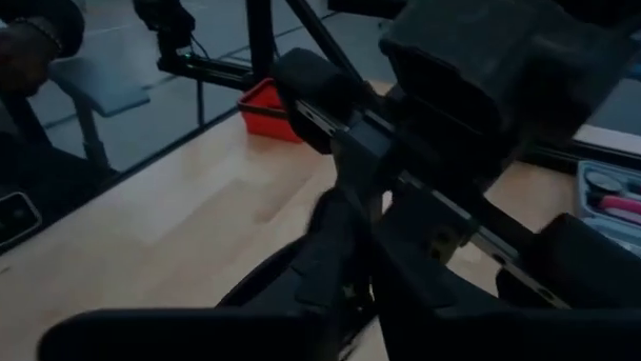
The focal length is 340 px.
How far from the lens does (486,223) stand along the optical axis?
0.146m

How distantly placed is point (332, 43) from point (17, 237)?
0.463 m

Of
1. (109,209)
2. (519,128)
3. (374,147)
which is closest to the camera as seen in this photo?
(519,128)

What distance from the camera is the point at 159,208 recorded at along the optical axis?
0.393m

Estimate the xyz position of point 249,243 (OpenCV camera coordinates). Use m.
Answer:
(-0.072, 0.065, 0.355)

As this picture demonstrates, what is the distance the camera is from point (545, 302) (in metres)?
0.143

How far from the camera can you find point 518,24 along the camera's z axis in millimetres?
103

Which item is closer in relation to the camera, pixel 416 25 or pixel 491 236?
pixel 416 25

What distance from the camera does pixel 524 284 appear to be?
0.149 metres

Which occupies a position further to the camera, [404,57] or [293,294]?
[404,57]

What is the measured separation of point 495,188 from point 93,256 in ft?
1.511

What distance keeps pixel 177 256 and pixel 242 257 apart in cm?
6.4

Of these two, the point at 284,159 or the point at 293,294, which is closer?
the point at 293,294

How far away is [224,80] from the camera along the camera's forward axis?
68.2 cm

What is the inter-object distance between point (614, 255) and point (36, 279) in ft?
1.365

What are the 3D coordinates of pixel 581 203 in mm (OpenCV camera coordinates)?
(294, 26, 380)

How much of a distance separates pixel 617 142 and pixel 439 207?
552 mm

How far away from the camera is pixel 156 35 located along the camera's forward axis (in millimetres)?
701

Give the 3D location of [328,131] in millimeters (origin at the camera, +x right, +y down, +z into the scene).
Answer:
(5, -27, 190)

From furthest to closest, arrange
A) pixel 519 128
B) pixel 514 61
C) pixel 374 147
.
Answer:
pixel 374 147 > pixel 519 128 > pixel 514 61

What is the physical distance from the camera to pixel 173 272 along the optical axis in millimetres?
324

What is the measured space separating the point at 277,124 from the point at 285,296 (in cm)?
45.7

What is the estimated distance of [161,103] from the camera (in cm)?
212.5
